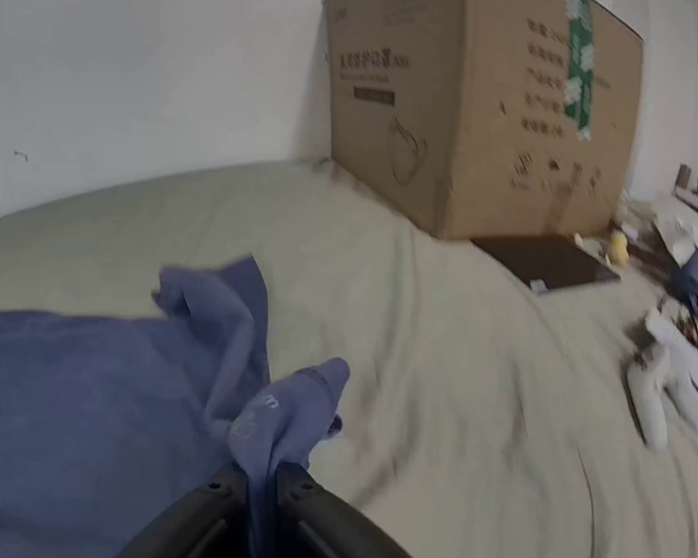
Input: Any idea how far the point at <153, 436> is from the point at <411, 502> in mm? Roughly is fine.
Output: 192 millimetres
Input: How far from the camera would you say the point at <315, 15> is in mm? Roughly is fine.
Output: 825 millimetres
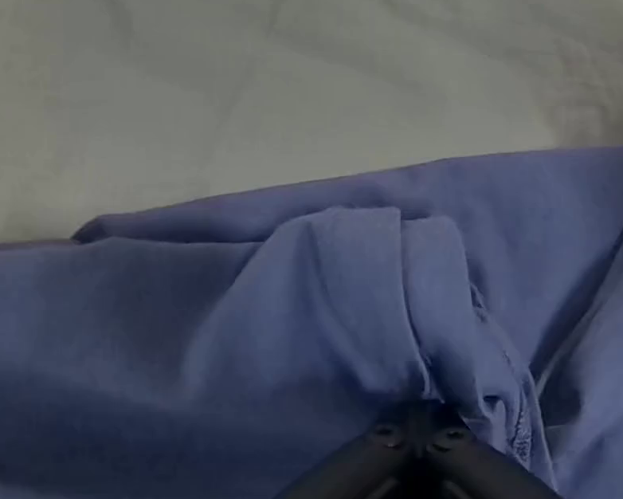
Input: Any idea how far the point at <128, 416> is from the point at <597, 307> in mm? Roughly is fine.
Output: 140 millimetres
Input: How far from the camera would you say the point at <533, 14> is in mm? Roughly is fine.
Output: 201 millimetres
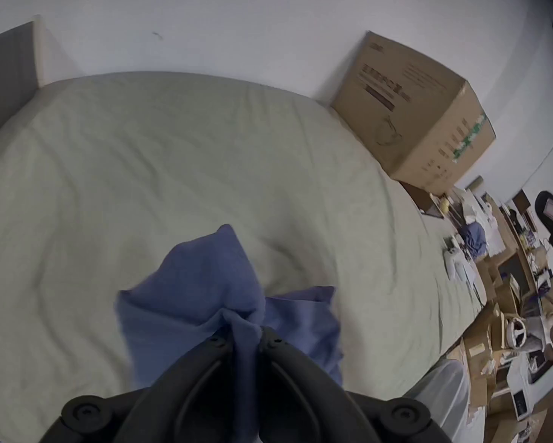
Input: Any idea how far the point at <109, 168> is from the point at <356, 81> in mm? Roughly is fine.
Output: 1111 millimetres
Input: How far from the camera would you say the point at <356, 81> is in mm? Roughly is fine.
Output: 901 millimetres
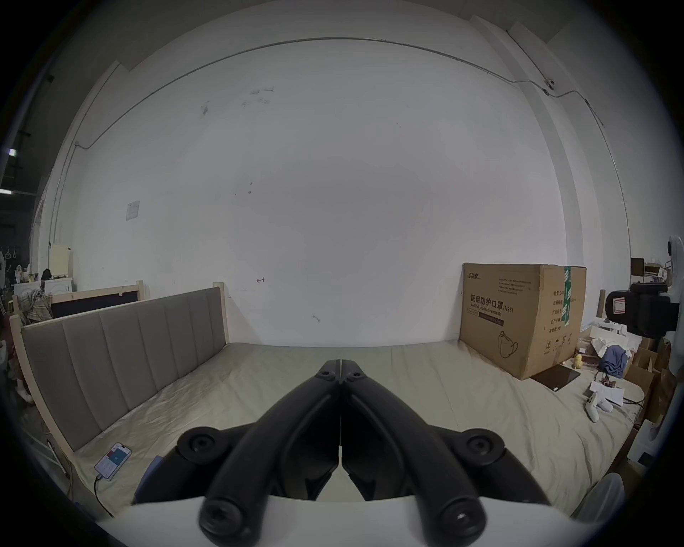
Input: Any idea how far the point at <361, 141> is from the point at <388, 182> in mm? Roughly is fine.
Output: 330 millimetres
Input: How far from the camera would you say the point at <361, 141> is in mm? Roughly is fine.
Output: 1105 millimetres
